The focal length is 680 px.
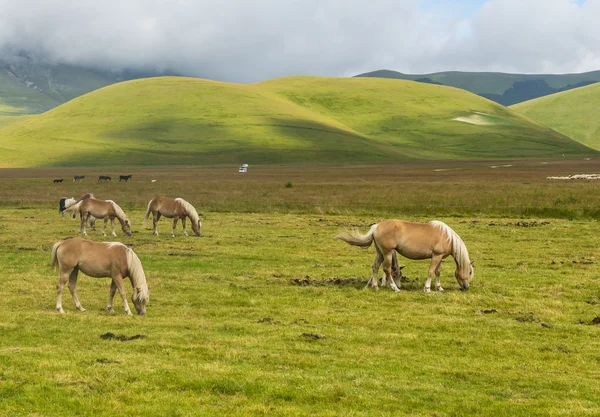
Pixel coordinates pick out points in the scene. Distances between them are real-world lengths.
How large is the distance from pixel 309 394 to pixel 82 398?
11.0 feet

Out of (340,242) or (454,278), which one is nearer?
(454,278)

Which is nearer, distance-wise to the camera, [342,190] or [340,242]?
[340,242]

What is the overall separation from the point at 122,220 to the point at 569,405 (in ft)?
83.4

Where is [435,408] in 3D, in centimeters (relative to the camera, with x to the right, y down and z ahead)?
(195, 288, 988)

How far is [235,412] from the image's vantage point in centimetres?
958

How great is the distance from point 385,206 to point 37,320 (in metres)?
32.7

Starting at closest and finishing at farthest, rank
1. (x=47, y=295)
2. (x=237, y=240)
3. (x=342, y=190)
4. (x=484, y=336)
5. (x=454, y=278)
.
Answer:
(x=484, y=336), (x=47, y=295), (x=454, y=278), (x=237, y=240), (x=342, y=190)

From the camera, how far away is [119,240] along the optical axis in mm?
31062

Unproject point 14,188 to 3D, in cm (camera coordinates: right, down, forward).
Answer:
(-3078, -216, 7381)

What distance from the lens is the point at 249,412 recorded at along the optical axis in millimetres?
9617

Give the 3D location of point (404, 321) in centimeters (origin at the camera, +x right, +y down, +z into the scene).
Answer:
(239, 259, 1568)

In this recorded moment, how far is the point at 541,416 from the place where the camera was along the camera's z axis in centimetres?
959

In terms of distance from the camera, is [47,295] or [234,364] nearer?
[234,364]

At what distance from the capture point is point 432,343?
13703mm

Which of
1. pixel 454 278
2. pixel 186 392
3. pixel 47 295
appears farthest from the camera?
pixel 454 278

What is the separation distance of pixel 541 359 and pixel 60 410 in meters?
8.39

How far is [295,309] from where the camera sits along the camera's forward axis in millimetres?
17062

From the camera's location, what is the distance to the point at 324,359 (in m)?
12.4

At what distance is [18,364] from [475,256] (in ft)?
62.6

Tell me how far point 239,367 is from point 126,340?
3.13m

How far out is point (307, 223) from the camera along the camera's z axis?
38.7m

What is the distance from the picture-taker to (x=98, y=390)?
10.4m
